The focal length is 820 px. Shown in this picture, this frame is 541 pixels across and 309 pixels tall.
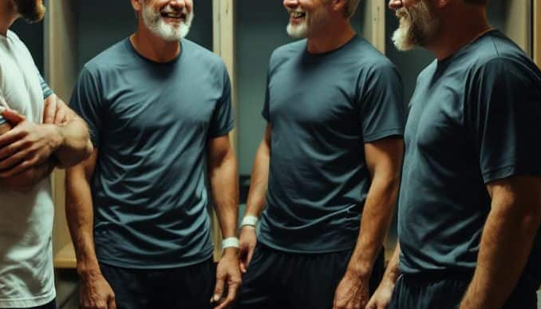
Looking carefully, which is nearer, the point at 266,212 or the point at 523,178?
the point at 523,178

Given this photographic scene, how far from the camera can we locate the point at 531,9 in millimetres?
3215

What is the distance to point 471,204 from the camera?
1.87m

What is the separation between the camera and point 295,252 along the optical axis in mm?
2478

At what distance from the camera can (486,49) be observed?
6.08 ft

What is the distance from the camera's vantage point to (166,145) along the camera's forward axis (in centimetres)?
244

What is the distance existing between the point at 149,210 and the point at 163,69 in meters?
0.44

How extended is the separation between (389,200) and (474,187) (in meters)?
0.57

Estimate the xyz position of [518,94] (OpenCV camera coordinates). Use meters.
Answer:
(0.51, -0.13, 1.77)

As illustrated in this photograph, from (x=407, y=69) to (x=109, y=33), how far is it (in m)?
1.35

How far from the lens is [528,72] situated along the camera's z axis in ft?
5.94

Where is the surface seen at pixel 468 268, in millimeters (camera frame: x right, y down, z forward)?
(425, 245, 1864)

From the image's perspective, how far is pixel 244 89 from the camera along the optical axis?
3.73 metres

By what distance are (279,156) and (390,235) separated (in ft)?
4.16

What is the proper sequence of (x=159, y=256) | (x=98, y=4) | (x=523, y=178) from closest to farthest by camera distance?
(x=523, y=178) < (x=159, y=256) < (x=98, y=4)

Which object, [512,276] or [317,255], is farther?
[317,255]

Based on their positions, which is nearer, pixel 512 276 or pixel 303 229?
pixel 512 276

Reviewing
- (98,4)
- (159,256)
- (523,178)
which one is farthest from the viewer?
(98,4)

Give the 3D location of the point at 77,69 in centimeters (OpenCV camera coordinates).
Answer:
(-86, -38, 360)

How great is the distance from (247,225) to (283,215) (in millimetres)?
167

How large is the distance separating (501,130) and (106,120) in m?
1.19

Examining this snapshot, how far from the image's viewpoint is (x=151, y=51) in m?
2.52

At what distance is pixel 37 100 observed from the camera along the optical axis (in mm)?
1984
